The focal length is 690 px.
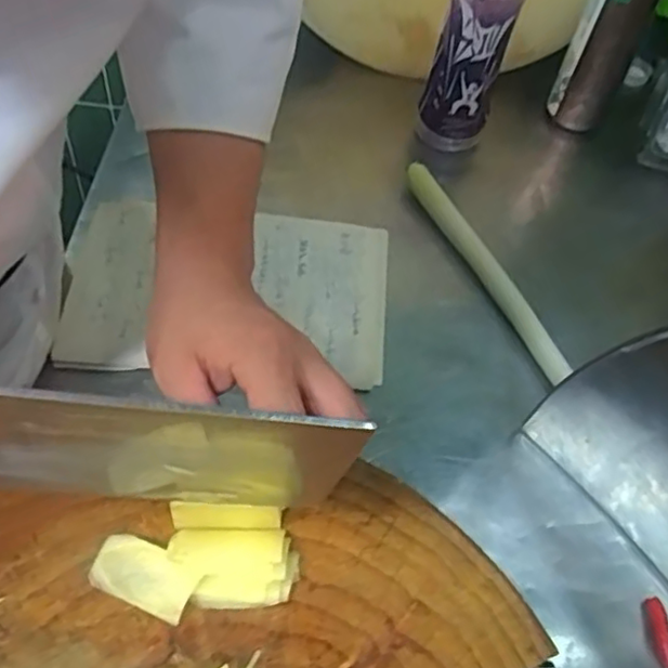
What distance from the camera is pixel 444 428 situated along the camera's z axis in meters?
0.545

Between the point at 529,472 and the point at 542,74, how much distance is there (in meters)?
0.443

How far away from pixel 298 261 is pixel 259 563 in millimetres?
331

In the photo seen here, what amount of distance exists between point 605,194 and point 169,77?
53.9cm

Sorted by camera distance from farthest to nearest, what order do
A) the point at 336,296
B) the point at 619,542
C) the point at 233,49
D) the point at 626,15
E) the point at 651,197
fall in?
the point at 651,197, the point at 626,15, the point at 336,296, the point at 619,542, the point at 233,49

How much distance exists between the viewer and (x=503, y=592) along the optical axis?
0.334 m

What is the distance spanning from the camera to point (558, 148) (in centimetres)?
76.6

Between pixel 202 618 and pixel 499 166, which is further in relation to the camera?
pixel 499 166

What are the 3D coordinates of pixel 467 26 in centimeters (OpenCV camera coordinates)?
(11.4, -26.2, 63.3)

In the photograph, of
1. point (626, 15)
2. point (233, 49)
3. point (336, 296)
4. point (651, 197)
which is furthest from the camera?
point (651, 197)

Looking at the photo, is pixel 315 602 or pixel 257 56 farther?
pixel 257 56

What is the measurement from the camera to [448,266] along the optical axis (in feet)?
2.119

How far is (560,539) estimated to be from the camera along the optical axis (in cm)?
48.9

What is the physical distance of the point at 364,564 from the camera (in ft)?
1.101

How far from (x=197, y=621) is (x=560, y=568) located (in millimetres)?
280

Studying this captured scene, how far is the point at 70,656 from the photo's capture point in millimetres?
298

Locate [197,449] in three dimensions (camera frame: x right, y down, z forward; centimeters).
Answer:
(-5.3, 4.5, 26.2)

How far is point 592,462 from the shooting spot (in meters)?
0.494

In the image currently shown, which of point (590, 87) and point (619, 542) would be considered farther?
point (590, 87)

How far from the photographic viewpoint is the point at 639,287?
681 mm

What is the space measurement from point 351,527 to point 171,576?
0.305ft

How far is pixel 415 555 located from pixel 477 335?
0.954ft

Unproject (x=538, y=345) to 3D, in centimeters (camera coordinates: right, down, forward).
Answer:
(16.6, 1.2, 57.2)
